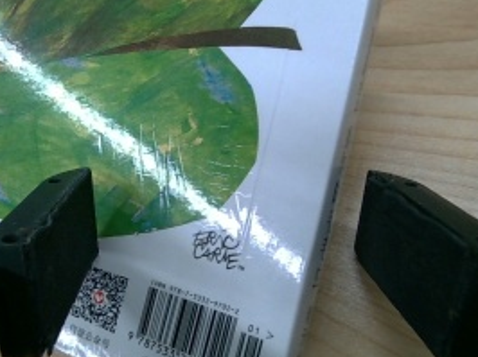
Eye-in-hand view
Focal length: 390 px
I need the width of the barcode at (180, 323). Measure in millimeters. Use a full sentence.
A gripper closing on the barcode at (180, 323) needs an opening of about 11 mm.

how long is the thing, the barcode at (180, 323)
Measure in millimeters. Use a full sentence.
The real-world length of the barcode at (180, 323) comes to approximately 20 mm.

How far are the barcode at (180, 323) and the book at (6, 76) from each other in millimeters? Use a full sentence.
From the barcode at (180, 323) to the book at (6, 76) it is 87 mm.

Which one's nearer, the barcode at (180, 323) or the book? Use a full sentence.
In the depth comparison of the barcode at (180, 323) and the book, the closer one is the barcode.

